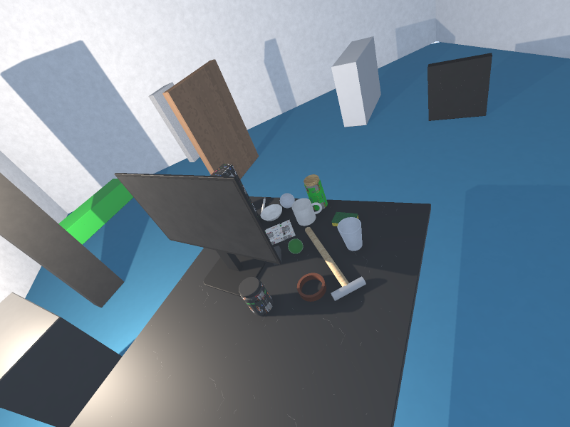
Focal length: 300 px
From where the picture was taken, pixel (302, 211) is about 3.8 feet away.
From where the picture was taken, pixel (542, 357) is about 4.2 feet away.
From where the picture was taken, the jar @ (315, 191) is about 3.9 feet away.
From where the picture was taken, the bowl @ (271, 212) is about 4.4 feet away.
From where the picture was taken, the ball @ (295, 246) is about 3.6 feet away.
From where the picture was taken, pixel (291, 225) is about 4.0 feet away.
